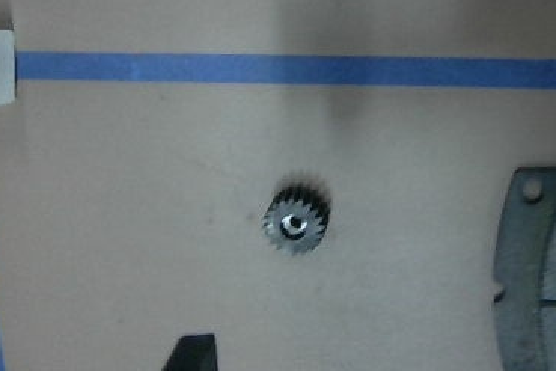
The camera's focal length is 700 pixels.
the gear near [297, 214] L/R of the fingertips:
Left
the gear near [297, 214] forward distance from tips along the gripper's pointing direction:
97mm
